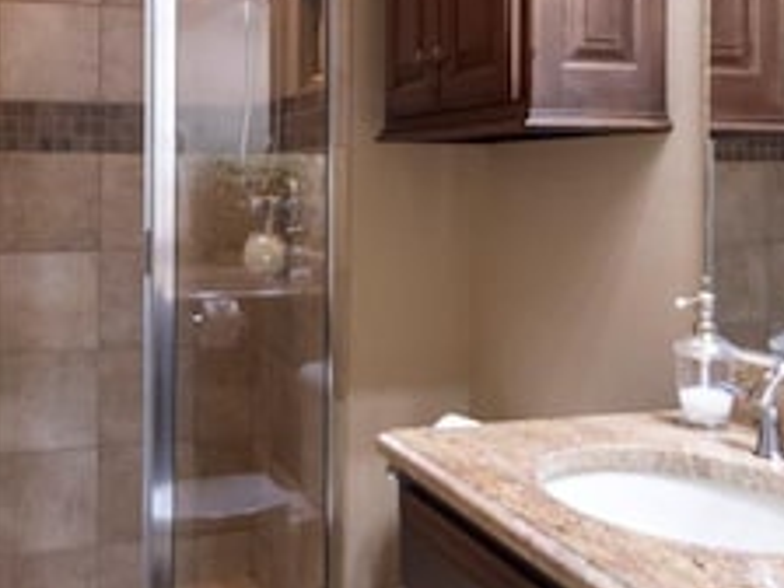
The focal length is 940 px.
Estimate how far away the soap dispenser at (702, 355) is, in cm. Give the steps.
Edges: (707, 282), (715, 429)
Real size: about 21.7 cm
Apparent size = sqrt((715 - 707)^2 + (429 - 282)^2) = 147 px
Depth = focal length * real size / apparent size = 940 * 21.7 / 147 = 138.8 cm
